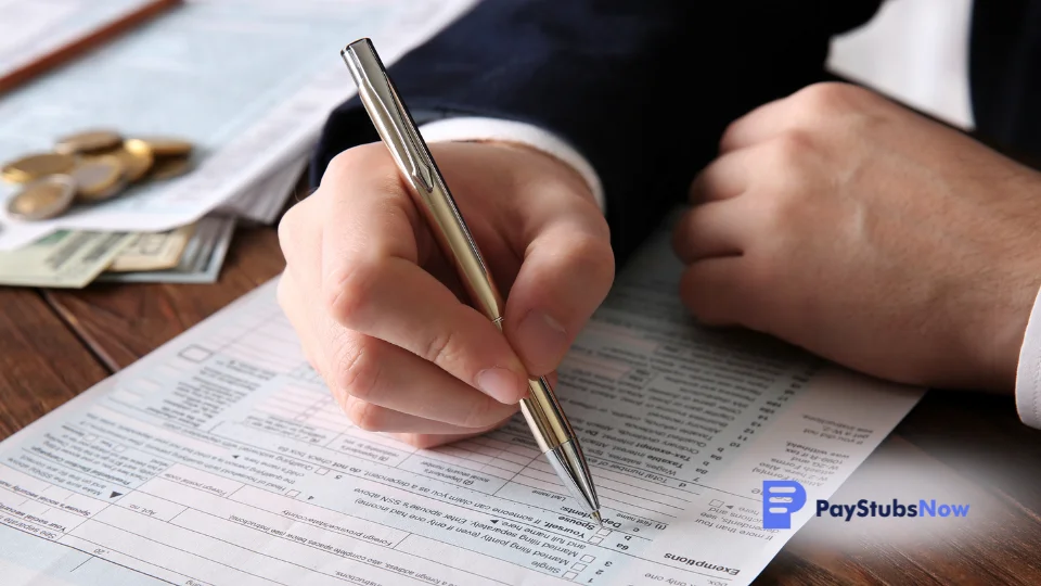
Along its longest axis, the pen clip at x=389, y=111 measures 3.9 cm.
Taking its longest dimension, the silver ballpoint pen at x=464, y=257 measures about 12.6 cm.
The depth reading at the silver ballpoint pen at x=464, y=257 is 34.5 cm.
